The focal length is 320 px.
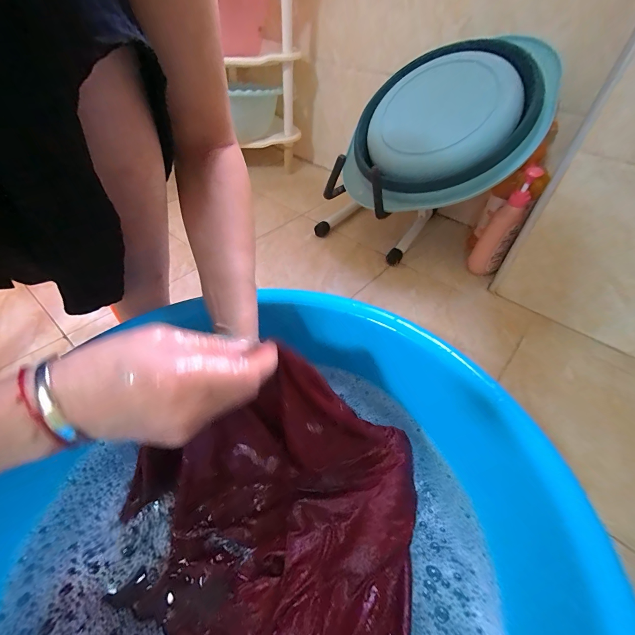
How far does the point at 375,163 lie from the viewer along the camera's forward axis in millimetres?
667

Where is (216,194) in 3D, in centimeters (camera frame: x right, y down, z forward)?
(-10.1, -12.3, 32.2)

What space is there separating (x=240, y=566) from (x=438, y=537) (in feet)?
0.619

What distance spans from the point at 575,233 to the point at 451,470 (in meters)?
0.480

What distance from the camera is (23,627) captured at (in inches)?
9.94

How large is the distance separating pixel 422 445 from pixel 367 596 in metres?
0.163

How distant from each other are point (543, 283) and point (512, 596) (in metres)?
0.545

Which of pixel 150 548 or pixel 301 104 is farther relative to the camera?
pixel 301 104

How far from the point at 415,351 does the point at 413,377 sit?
3.4cm

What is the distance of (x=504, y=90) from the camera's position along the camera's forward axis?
0.574 meters

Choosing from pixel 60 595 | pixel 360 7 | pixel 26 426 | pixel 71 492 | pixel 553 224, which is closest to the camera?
pixel 26 426

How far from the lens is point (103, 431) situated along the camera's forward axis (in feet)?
0.641

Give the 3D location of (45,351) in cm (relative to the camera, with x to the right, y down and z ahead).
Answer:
(-45.2, 5.6, 53.6)

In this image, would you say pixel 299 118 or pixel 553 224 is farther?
pixel 299 118

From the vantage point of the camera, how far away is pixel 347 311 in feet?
1.329

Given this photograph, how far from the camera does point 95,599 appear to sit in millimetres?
266

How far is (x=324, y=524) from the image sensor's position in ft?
0.950

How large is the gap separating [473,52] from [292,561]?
86.4 cm

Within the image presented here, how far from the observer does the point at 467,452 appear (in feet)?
1.105

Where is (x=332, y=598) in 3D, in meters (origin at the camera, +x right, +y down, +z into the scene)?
(0.012, 0.227, 0.261)

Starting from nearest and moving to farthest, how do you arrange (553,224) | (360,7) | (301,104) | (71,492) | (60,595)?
(60,595) < (71,492) < (553,224) < (360,7) < (301,104)

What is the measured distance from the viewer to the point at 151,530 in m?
0.289

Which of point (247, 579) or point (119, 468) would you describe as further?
point (119, 468)
